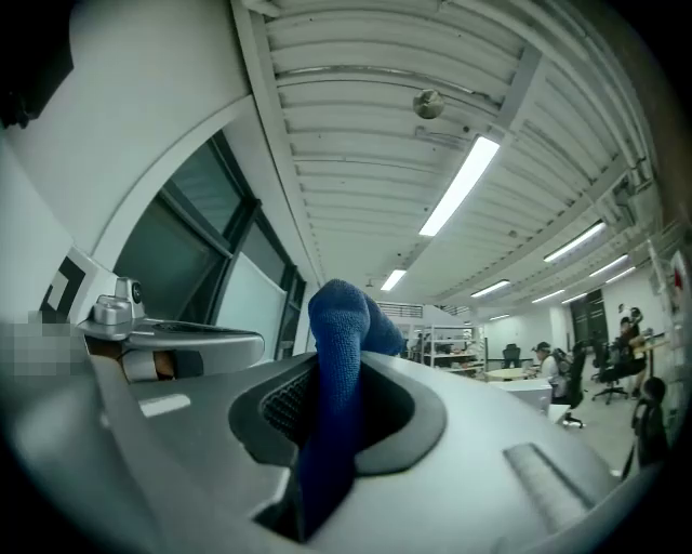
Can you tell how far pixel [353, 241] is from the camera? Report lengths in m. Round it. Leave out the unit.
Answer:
2.6
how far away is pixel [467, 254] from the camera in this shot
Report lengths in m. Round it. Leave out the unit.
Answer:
2.5
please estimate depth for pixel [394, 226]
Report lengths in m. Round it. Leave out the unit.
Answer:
2.1
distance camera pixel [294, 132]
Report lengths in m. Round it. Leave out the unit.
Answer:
1.1
